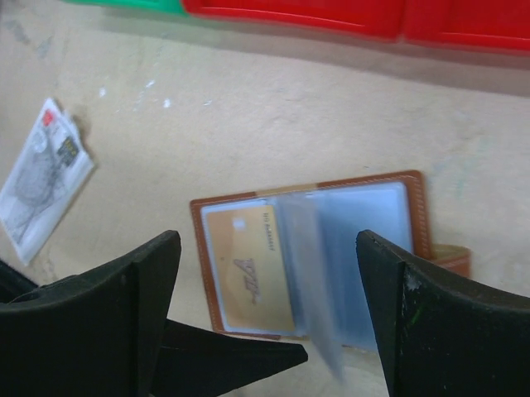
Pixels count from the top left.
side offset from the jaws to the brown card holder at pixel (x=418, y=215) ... 8.2 cm to the right
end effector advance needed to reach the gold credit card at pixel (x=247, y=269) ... 2.5 cm
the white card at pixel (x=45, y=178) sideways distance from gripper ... 21.8 cm to the left
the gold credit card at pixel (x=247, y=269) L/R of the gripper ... Left
